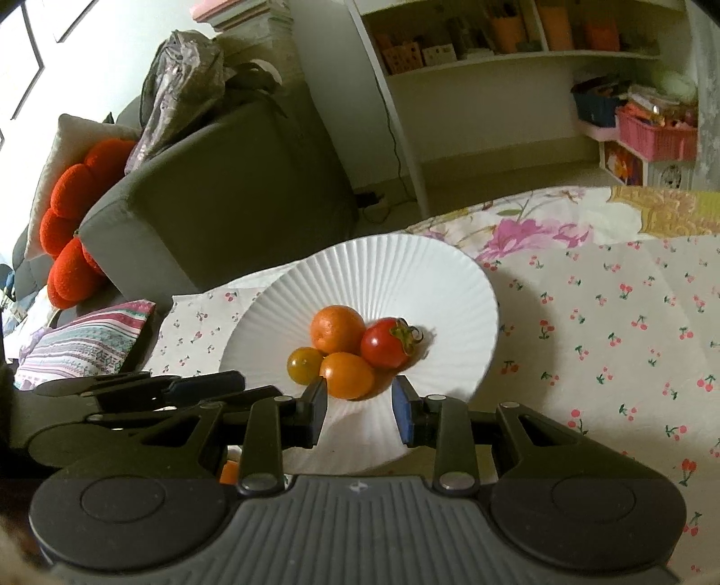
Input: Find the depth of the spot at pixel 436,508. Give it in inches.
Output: Approximately 1.9 in.
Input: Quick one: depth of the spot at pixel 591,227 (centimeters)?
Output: 27.1 cm from the camera.
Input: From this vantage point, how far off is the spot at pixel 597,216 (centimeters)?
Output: 27.5 cm, roughly.
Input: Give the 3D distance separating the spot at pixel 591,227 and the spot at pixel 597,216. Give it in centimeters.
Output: It's about 2.1 cm.
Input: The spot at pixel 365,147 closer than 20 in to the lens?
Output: Nope
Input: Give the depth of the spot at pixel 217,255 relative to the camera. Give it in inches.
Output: I'd say 17.8 in.
